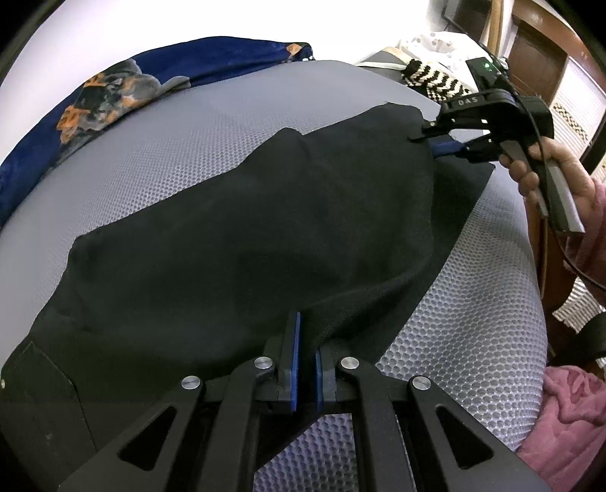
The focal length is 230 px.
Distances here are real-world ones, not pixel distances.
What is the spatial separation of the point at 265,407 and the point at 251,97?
1.367 ft

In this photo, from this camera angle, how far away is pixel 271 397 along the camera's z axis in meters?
0.06

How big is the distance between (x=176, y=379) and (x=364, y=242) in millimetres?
159

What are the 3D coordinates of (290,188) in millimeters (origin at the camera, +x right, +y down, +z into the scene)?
(-10, -47, 190)

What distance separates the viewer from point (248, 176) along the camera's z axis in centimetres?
19.9

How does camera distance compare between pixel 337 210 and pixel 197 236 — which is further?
pixel 337 210

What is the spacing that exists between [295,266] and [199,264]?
0.07 metres

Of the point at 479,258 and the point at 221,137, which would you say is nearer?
the point at 479,258

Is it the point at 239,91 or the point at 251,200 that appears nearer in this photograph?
the point at 251,200

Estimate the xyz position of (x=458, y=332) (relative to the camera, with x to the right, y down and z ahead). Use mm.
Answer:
(120, 65, 141)

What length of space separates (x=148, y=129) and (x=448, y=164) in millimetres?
440

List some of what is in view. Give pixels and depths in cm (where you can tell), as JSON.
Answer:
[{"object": "grey mesh mattress", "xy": [181, 143]}, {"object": "pink sleeve", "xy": [568, 409]}, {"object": "black-and-white zigzag cloth", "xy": [435, 80], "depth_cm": 57.3}, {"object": "blue patterned blanket", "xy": [94, 101]}]

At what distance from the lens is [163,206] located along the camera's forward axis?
0.582ft

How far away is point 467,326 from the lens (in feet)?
0.47

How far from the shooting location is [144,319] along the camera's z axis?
12.2cm

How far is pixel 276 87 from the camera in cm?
36.6

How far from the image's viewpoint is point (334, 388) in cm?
6.5

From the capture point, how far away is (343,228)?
0.18 m
